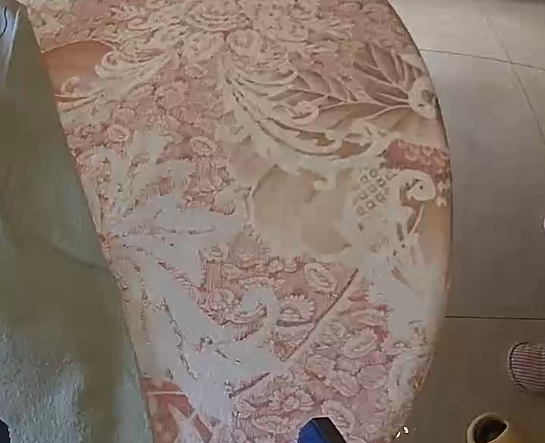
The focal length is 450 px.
Report the depth value at pixel (126, 254).
A: 174mm B: 82mm
A
Relative to the camera, is pixel (87, 216) nearer than pixel (31, 49)?
A: Yes B: No
A
Of pixel (147, 221) and pixel (477, 410), which lies nearer to the camera?
A: pixel (147, 221) B: pixel (477, 410)
A
If you stretched a string from pixel (498, 107) straight to pixel (529, 244), how long would it be?
A: 404mm B: 188mm
A
